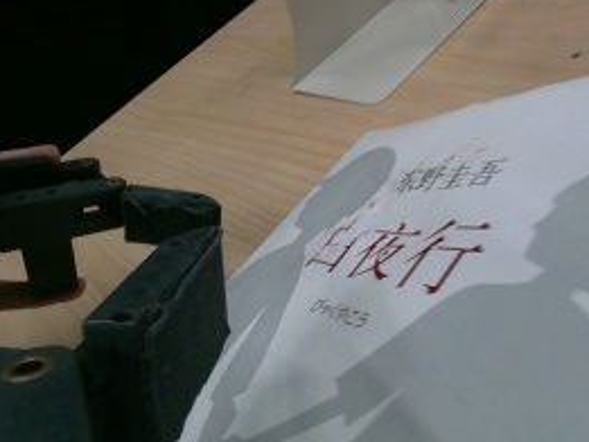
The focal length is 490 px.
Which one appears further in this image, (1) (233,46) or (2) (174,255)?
(1) (233,46)

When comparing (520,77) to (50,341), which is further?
(50,341)

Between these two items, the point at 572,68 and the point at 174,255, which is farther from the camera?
the point at 572,68

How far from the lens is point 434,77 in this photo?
274mm

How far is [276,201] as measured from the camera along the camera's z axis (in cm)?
26.6

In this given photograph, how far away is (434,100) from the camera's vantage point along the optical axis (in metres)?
0.26

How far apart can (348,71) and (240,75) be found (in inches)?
4.98

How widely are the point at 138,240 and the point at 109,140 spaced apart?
279mm

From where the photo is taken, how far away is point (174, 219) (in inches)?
8.09

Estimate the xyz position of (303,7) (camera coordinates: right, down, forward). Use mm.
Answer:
(7, -144, 333)

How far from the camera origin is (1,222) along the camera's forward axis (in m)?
0.19

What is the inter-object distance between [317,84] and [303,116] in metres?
0.03

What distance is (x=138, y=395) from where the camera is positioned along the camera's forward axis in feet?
0.21

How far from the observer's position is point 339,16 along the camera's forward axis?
0.35m

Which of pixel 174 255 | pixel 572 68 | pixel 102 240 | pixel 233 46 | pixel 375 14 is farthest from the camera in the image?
pixel 233 46

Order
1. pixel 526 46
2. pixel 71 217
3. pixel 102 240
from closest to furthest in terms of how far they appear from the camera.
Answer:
pixel 71 217 → pixel 526 46 → pixel 102 240

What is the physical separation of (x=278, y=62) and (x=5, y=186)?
25.1 cm

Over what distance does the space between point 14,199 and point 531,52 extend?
9.72 inches

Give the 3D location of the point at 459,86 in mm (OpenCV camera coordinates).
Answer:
(89, -72, 256)

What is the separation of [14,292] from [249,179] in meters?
0.13

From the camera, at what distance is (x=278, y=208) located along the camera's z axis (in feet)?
0.85

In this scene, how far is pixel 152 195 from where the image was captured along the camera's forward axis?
20.4 centimetres

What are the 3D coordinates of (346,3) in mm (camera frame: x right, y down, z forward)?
(38, -157, 352)
